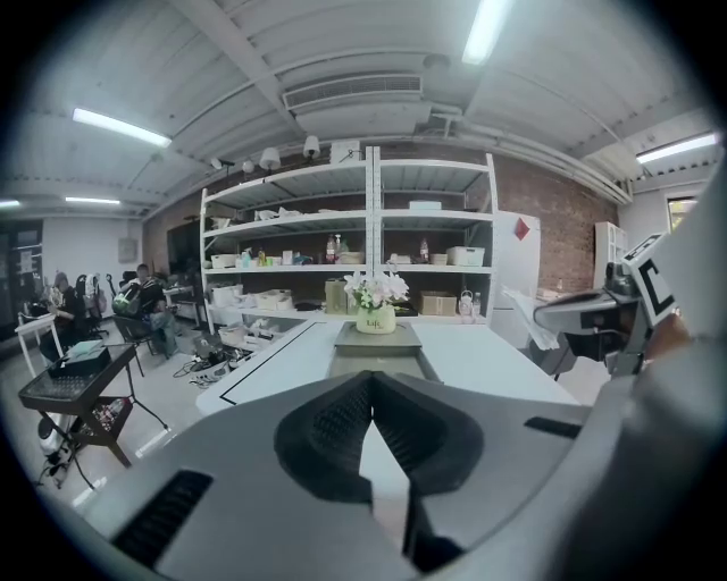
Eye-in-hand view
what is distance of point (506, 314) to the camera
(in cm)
129
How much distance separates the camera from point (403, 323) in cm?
59
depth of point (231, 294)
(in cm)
159
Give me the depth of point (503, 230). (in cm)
118
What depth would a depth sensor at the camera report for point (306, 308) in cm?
158
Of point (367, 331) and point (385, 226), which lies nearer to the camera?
point (367, 331)
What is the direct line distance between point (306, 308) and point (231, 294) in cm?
91
